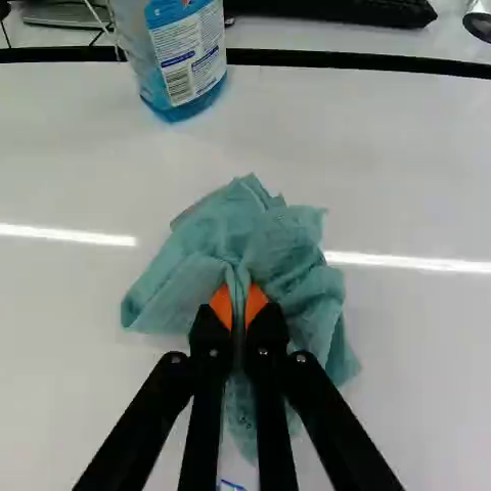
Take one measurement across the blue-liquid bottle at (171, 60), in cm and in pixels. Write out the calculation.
Real size ≈ 10.7 cm
Edges: (128, 60), (225, 60)
Size in pixels = 225 - 128 = 97 px
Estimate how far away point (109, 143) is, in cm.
28.3
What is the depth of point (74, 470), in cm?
17.2
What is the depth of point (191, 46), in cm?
23.6
